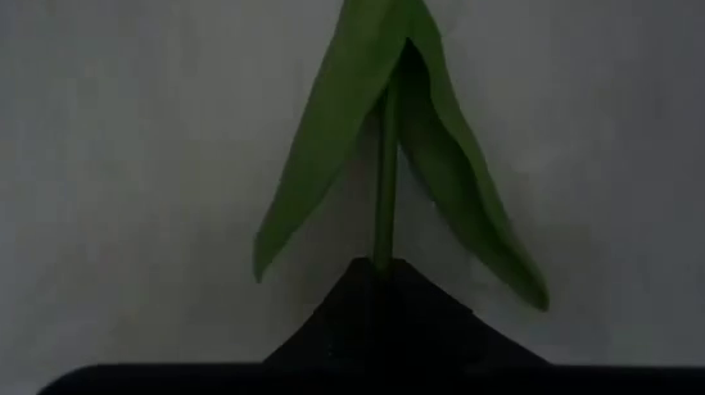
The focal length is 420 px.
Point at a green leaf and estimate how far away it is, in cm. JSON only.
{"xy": [362, 54], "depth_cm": 10.0}
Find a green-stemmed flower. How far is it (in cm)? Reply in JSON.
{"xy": [383, 73], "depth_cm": 9.9}
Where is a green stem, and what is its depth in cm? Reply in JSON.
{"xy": [388, 137], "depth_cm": 10.6}
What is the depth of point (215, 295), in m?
0.120
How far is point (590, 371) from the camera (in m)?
0.035
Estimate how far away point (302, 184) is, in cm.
10.8
